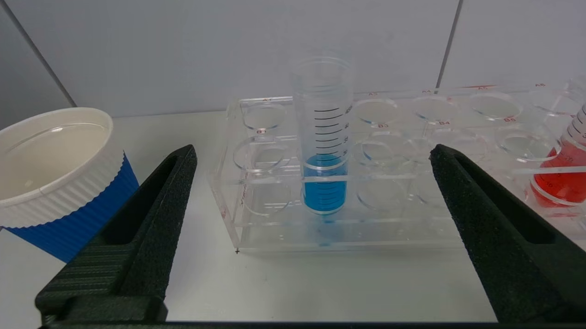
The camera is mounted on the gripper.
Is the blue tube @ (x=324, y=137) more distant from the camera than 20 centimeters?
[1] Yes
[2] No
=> [2]
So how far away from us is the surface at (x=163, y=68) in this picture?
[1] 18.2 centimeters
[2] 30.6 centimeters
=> [2]
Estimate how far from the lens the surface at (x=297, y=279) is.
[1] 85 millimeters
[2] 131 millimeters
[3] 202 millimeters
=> [3]
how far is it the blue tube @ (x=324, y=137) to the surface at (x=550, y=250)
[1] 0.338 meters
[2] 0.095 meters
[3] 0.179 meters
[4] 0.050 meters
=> [2]
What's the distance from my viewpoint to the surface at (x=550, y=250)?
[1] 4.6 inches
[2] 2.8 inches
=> [2]
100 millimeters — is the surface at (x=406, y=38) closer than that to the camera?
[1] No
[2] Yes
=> [1]
